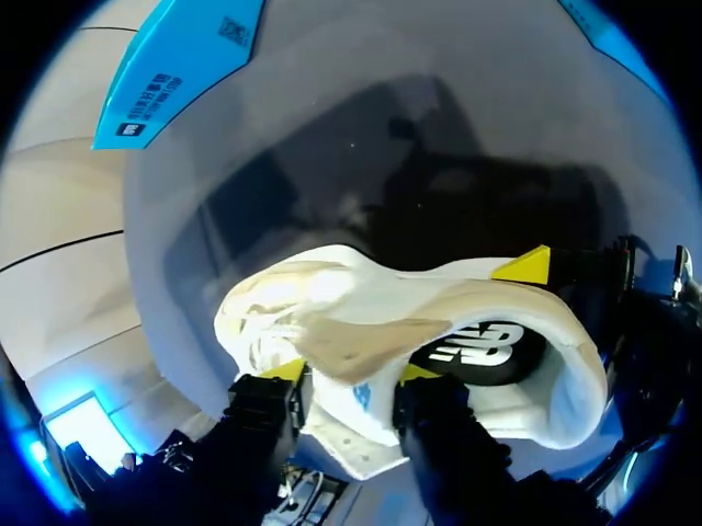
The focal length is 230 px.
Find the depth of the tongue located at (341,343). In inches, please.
3.2 inches
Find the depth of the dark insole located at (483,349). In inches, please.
4.8 inches
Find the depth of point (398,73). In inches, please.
5.3 inches
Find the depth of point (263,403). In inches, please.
2.9 inches
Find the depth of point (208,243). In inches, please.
9.9 inches
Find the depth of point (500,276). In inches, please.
4.4 inches
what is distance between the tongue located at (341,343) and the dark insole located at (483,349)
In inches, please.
3.9 inches
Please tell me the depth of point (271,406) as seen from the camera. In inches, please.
2.8 inches
